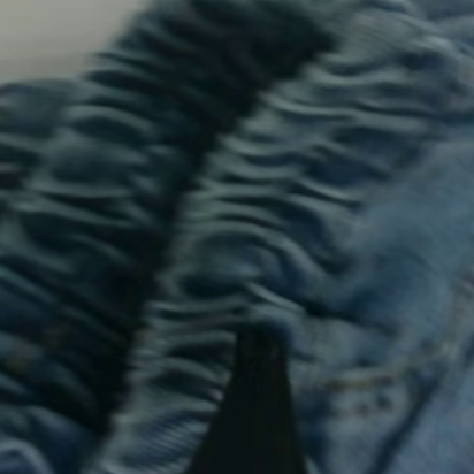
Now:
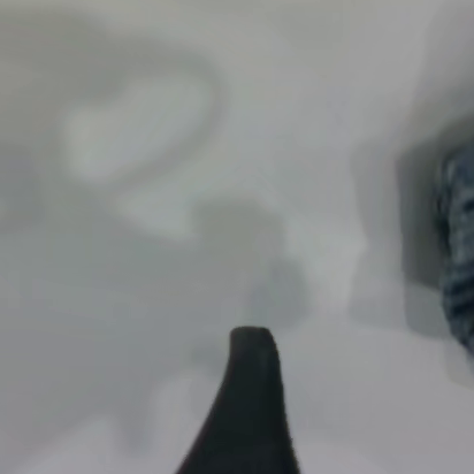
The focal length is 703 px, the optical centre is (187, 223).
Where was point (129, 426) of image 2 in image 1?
out of view
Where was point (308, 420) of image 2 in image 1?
out of view
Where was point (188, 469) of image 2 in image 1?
on the gripper
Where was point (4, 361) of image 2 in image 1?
out of view
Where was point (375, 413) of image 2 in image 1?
out of view
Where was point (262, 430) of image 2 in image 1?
on the gripper
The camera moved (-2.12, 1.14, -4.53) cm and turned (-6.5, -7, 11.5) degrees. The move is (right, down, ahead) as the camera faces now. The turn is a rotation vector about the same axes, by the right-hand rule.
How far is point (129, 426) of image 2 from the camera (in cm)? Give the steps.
Match in image 1: out of view, so can't triangulate
Estimated depth ≈ 22.3 cm
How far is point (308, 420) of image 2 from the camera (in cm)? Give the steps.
Match in image 1: out of view, so can't triangulate
Estimated depth ≈ 24.3 cm
